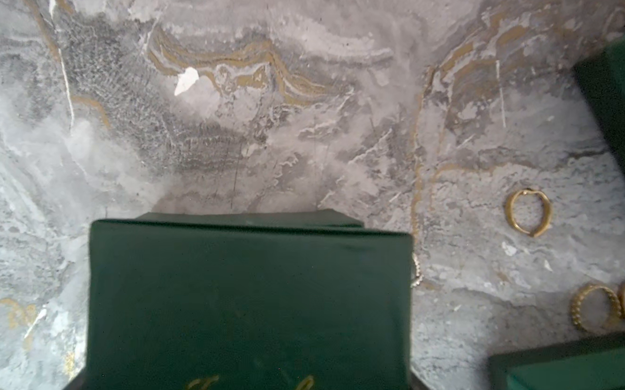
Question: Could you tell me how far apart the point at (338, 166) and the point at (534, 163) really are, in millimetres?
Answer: 89mm

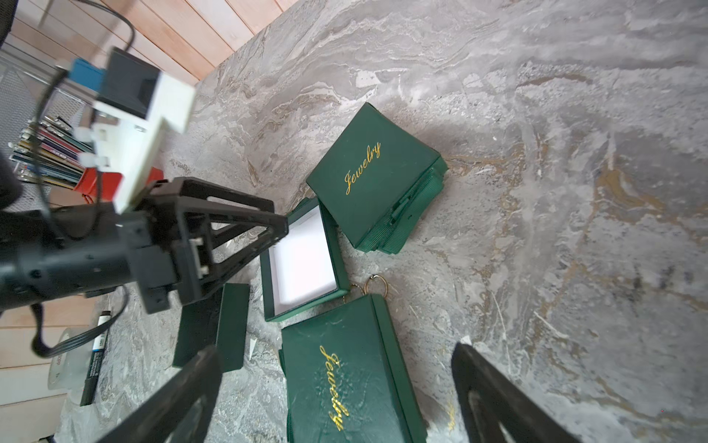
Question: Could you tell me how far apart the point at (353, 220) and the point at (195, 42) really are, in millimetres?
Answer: 568mm

